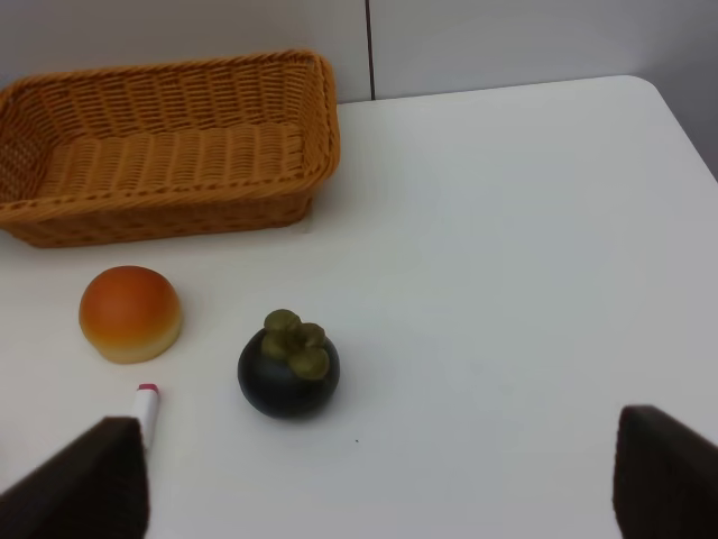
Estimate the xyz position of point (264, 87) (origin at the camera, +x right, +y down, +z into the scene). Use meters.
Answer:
(-0.091, -0.184, 0.668)

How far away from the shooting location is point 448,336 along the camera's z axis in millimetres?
483

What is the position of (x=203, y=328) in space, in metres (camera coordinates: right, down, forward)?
(-0.115, 0.041, 0.507)

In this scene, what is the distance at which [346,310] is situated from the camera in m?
0.509

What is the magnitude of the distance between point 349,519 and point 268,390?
88mm

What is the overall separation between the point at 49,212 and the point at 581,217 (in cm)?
41.9

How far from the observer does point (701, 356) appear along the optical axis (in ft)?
1.491

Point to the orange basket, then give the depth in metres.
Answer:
(320, 101), 0.602 metres

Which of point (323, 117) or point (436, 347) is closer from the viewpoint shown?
point (436, 347)

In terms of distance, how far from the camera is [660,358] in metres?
0.456

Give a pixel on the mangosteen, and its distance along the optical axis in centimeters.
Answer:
(288, 366), 40.8 centimeters

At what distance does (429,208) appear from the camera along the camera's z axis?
586 mm

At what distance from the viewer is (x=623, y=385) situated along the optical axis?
0.443m

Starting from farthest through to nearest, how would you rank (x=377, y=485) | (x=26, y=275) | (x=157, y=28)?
(x=157, y=28) → (x=26, y=275) → (x=377, y=485)

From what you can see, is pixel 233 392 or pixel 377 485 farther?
pixel 233 392

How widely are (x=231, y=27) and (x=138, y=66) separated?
0.317 ft

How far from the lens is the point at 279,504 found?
0.403 metres

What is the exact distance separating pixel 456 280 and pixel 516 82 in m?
0.294

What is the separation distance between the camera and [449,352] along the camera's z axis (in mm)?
472
